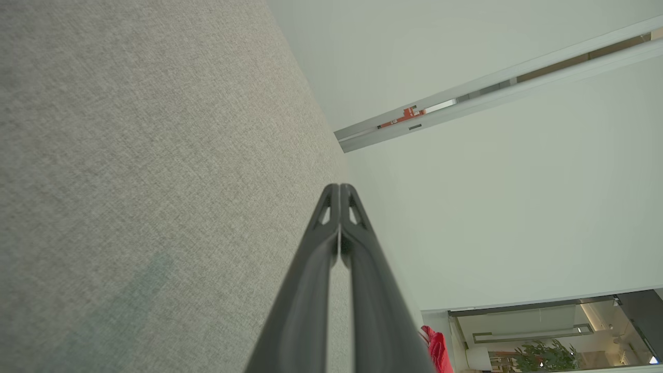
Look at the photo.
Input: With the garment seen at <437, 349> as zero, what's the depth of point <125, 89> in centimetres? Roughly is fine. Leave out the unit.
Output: -34
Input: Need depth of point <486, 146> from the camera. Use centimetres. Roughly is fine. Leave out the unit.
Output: 70
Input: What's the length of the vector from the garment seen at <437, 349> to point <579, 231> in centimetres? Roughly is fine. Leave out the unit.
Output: 72
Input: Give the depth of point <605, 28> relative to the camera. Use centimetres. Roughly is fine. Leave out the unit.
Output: 50
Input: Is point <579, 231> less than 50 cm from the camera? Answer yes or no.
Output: No.
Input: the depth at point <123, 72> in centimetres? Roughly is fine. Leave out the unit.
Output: 14
